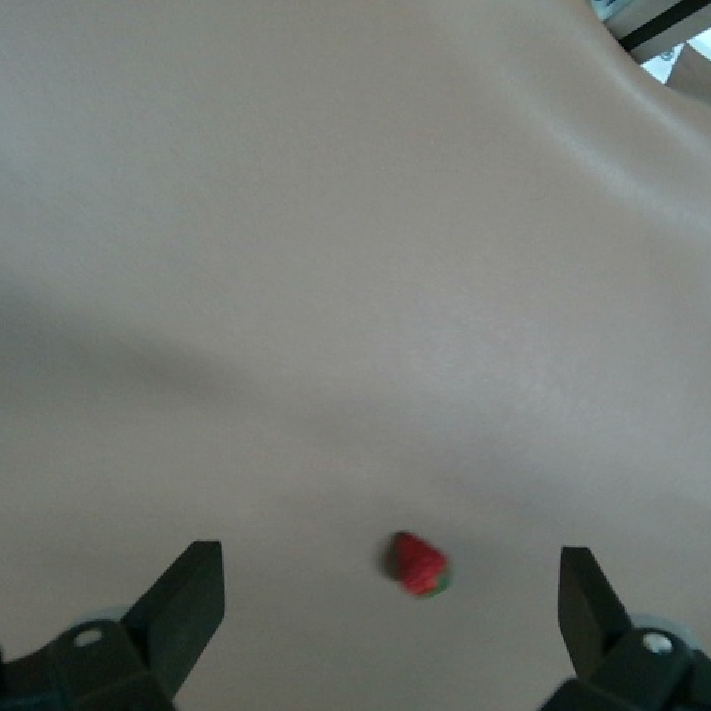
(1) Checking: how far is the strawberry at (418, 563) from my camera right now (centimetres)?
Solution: 33.9
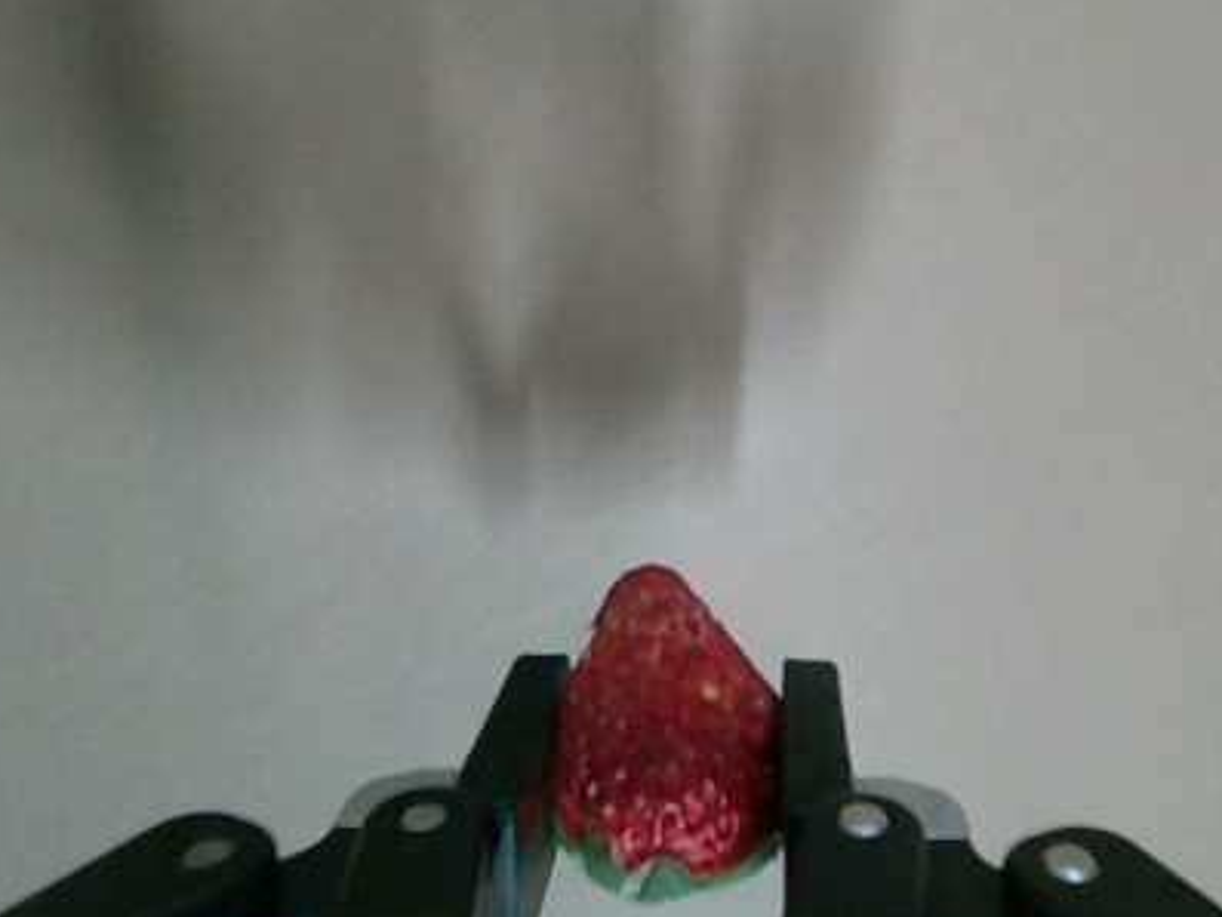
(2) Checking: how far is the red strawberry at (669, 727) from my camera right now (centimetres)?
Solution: 13.3
